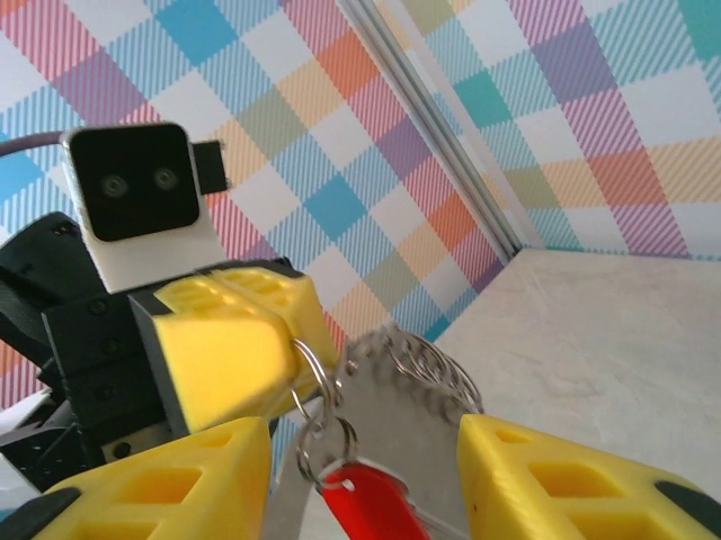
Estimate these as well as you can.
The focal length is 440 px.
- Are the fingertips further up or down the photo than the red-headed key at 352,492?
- up
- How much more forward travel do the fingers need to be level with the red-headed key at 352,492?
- 0.7 centimetres
